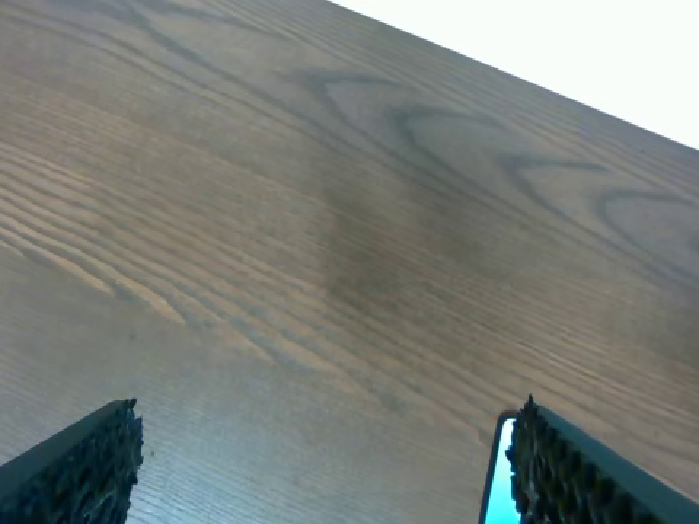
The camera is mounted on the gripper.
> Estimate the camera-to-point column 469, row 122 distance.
46.6 centimeters
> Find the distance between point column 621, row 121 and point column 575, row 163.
8.1 centimeters
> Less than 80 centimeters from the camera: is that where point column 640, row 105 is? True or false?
true
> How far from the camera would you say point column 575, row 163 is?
46.8 centimeters
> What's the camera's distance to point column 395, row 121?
45.3 centimeters
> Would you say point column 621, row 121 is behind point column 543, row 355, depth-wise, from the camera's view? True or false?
true
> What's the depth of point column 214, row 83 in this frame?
43.8 centimeters
